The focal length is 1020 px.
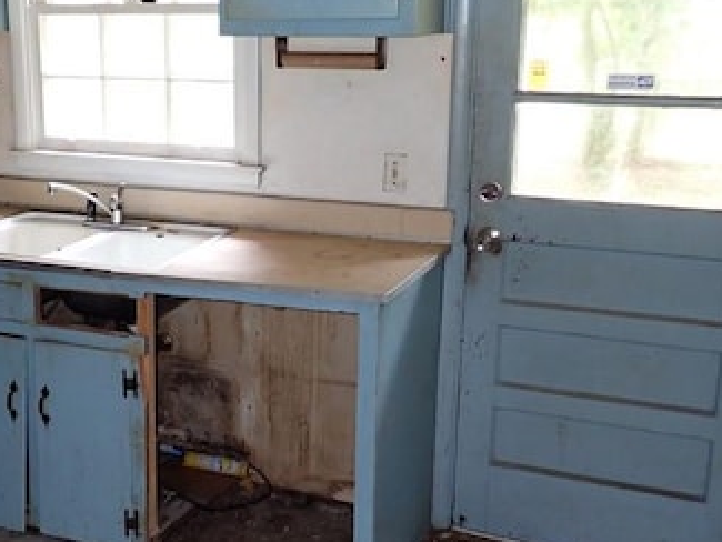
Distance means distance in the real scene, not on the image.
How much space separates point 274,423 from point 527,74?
54.8 inches

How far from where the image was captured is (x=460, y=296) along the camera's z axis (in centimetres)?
310

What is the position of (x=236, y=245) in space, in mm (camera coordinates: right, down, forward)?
(-377, -77, 3061)

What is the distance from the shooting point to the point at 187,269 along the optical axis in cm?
275

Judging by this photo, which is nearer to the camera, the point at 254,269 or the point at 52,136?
the point at 254,269

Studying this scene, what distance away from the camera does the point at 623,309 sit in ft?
9.70

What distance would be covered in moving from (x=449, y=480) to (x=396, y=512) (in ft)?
1.25

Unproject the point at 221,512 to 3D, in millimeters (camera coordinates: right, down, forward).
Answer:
(-458, 789, 3303)

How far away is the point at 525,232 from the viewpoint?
301 cm

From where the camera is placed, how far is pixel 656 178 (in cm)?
287

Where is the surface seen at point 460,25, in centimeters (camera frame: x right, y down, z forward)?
(28, -69, 293)

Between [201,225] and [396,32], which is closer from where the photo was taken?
[396,32]

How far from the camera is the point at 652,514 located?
3.05m

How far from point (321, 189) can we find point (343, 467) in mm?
925

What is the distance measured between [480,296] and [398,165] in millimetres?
460

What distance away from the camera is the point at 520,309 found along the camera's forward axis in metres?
3.06

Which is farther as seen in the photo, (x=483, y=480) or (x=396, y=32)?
(x=483, y=480)

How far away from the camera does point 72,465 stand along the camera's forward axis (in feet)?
9.62

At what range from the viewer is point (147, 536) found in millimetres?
2922

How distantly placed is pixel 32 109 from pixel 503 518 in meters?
2.11

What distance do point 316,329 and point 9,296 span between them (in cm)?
98
